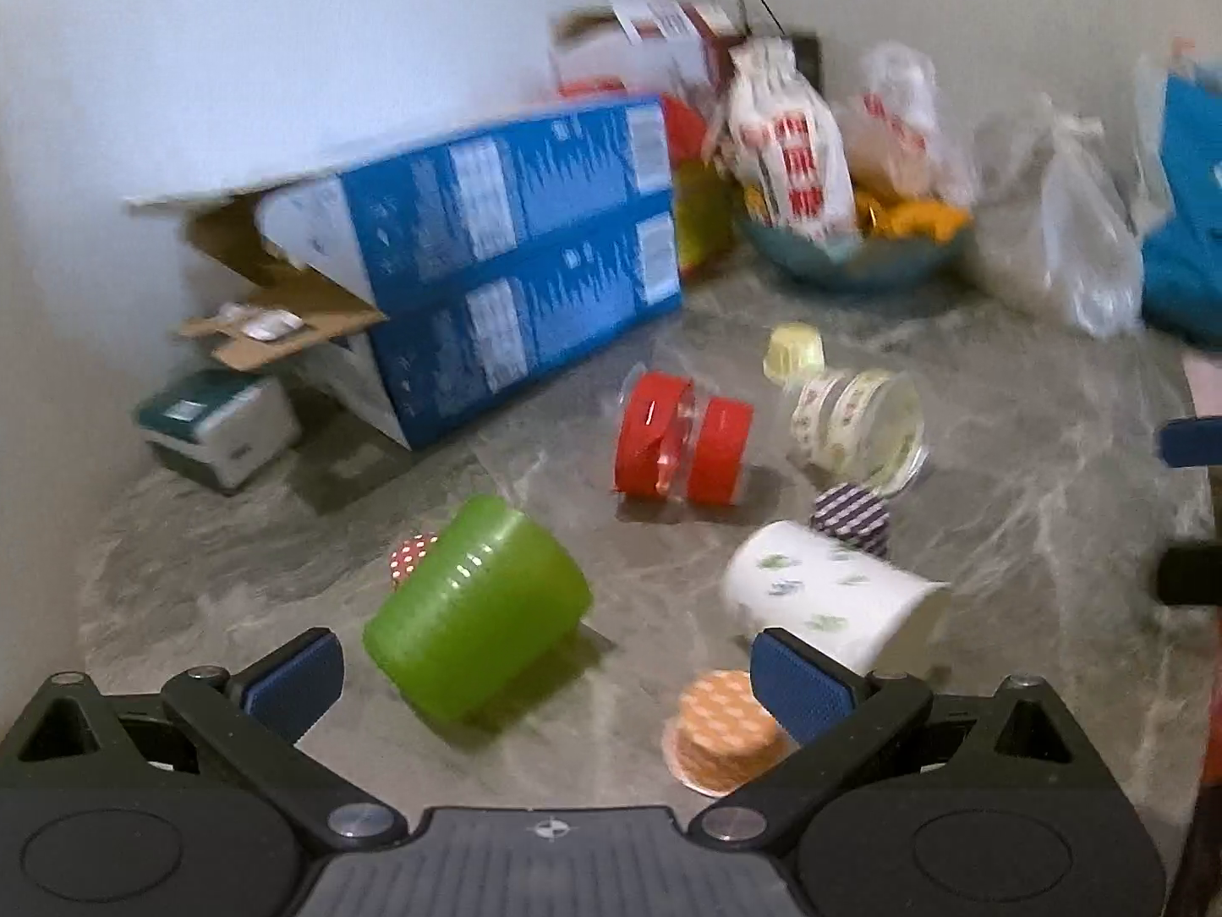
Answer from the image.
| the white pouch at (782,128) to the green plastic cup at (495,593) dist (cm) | 46.8 |
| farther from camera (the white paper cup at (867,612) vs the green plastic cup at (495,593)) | green plastic cup |
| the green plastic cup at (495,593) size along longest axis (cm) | 8.9 |
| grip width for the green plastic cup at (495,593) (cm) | 6.3 |
